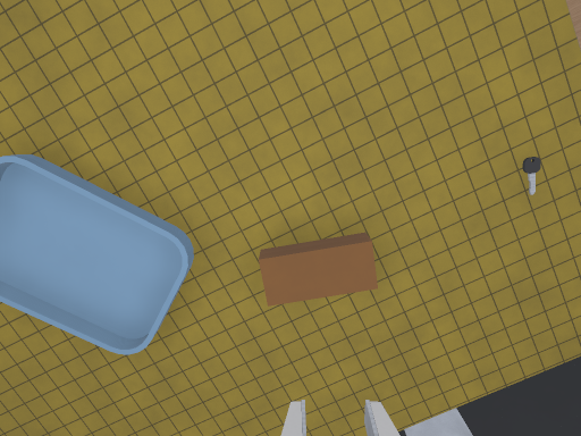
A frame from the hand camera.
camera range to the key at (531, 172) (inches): 17
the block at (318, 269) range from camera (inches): 17
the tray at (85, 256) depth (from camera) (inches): 18
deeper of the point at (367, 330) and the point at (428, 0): point at (367, 330)
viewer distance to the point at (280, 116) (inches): 16
